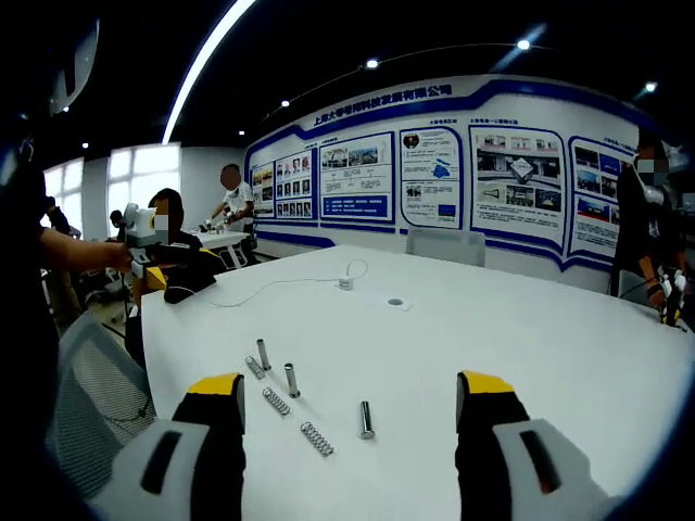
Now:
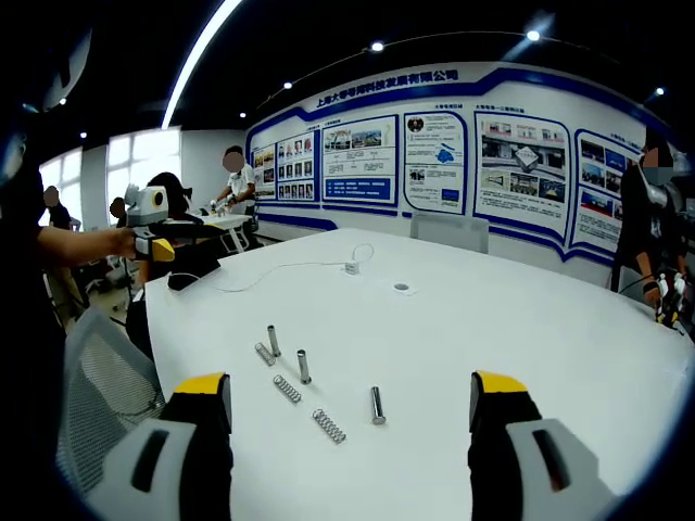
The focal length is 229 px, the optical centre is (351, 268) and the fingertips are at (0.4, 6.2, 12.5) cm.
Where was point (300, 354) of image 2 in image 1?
[287, 367]
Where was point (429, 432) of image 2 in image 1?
[420, 446]
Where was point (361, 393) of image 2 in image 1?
[350, 407]
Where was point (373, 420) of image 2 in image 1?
[361, 434]
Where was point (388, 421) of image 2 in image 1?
[377, 436]
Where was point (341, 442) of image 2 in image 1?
[329, 455]
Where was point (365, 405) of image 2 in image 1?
[354, 419]
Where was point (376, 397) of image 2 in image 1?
[365, 411]
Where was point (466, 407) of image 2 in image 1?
[452, 409]
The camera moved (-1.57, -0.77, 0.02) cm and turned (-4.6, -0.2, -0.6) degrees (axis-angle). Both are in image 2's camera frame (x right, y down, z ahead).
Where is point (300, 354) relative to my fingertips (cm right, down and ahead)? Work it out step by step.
Match in image 1: (287, 367)
Lens distortion: too large to triangulate
Estimated depth ≈ 28.5 cm
Right of the camera ≈ -6.8 cm
Down from the camera ≈ 11.4 cm
From the fingertips = (right, down, depth) − fingertips = (-6.8, 11.4, 28.5) − (0.4, 6.2, 12.5) = (-7.2, 5.2, 16.0) cm
Would the fingertips close on that exact spot? no
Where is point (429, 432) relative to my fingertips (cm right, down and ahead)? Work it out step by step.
Match in image 1: (420, 446)
Lens distortion: too large to triangulate
Estimated depth ≈ 21.7 cm
Right of the camera ≈ 9.6 cm
Down from the camera ≈ 20.2 cm
From the fingertips = (right, down, depth) − fingertips = (9.6, 20.2, 21.7) − (0.4, 6.2, 12.5) = (9.2, 14.0, 9.2) cm
Would the fingertips close on that exact spot? no
